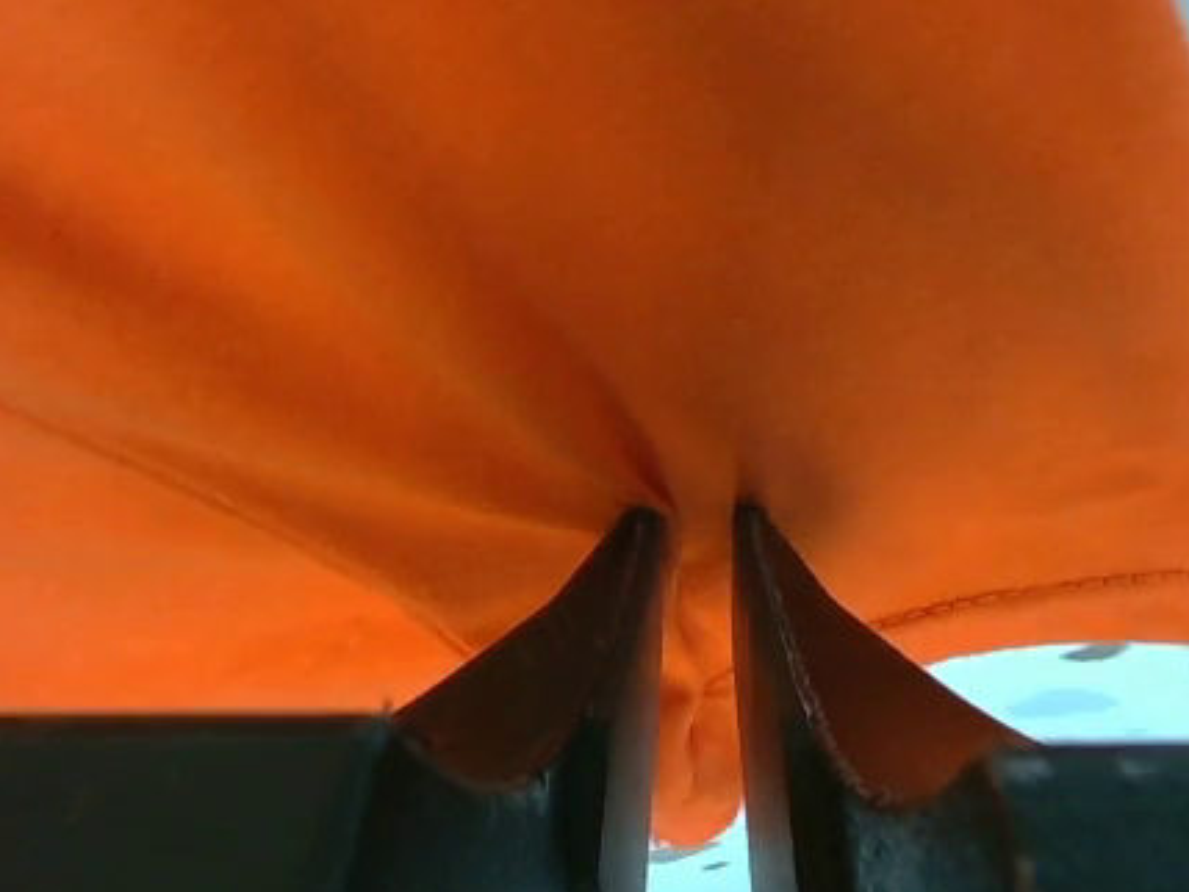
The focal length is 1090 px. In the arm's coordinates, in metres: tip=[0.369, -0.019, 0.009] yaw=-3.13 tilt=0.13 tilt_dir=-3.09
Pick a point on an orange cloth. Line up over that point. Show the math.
Orange cloth: pixel (383, 145)
Going straight down, the gripper lands at: (693, 522)
Offset right in the picture ≈ -0.027 m
Offset up in the picture ≈ 0.066 m
Picture right, in the arm's axes = (cos(yaw), sin(yaw)) = (cos(-3.13), sin(-3.13)) = (-1.000, -0.012)
Picture up, in the arm's axes = (-sin(yaw), cos(yaw)) = (0.012, -1.000)
Move = offset right × picture right + offset up × picture up = -0.027 × (-1.000, -0.012) + 0.066 × (0.012, -1.000) = (0.028, -0.066) m
Goal = tip + move = (0.369, -0.019) + (0.028, -0.066) = (0.397, -0.085) m
Distance to move = √(0.028² + (-0.066)²) = 0.072 m
Already lined up (within 0.02 m)? 0.072 ≥ 0.02, so no
